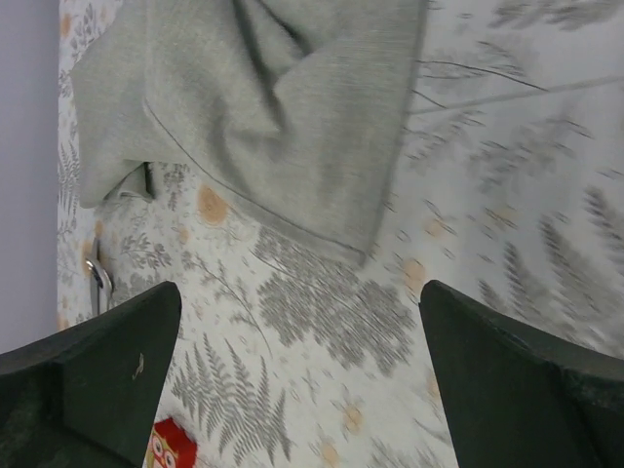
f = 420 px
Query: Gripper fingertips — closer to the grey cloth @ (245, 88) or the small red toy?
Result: grey cloth
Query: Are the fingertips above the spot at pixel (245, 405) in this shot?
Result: yes
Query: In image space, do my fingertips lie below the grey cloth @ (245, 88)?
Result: yes
